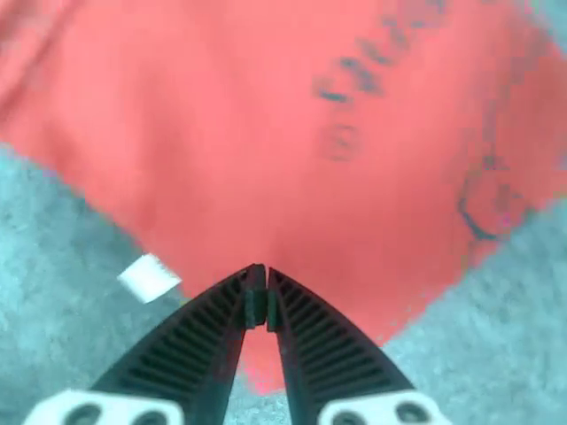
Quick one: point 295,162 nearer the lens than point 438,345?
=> Yep.
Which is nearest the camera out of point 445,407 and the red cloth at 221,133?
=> red cloth at 221,133
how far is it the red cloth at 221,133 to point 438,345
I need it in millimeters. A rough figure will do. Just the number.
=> 128
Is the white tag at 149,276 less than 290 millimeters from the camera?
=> Yep.
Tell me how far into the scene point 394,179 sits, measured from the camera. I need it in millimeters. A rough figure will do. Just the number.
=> 150
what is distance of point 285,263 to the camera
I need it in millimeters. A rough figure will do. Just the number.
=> 162
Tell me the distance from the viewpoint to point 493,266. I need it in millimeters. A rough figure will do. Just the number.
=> 162
